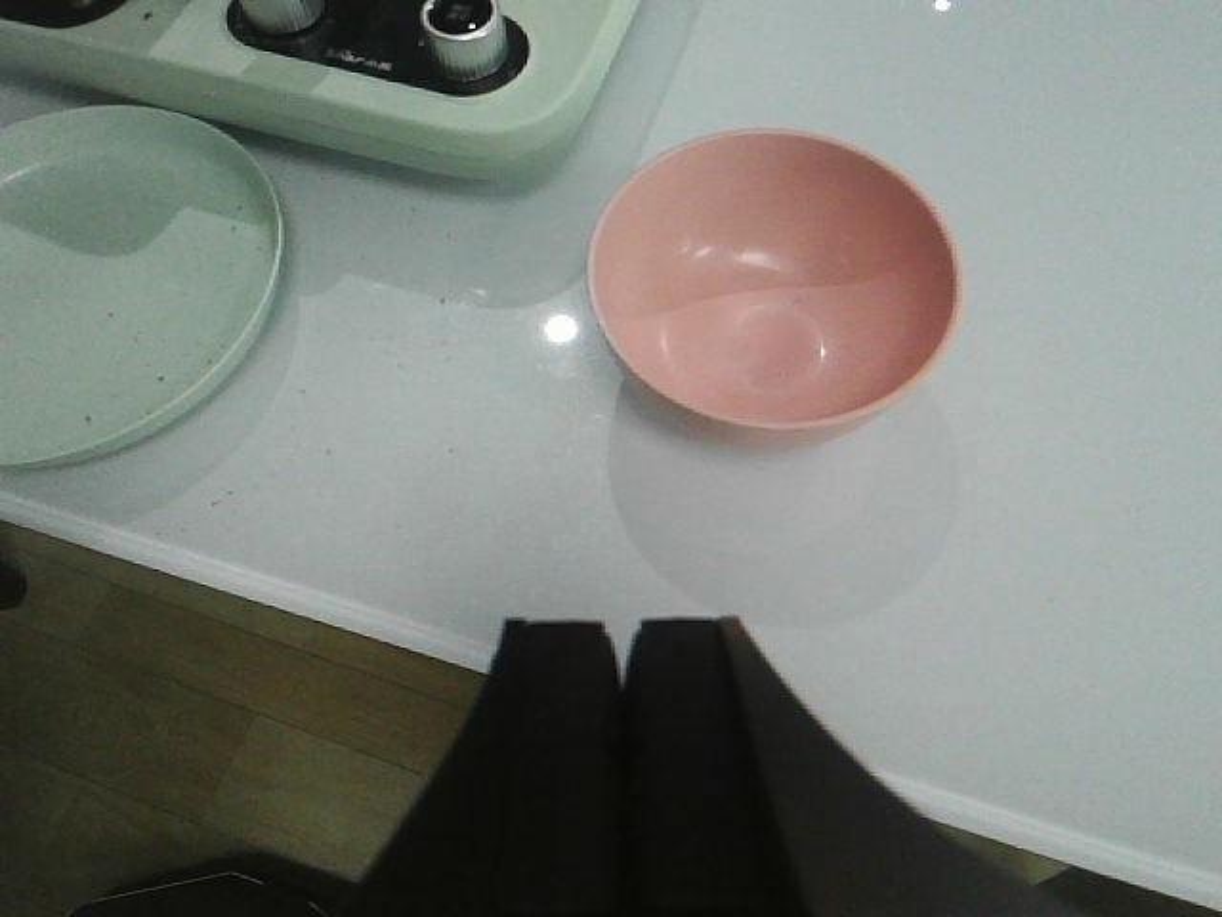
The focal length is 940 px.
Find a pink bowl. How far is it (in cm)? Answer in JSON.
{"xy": [774, 277], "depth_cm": 39.1}
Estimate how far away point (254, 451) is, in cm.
37.6
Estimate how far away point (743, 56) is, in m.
0.47
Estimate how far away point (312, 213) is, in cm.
43.2
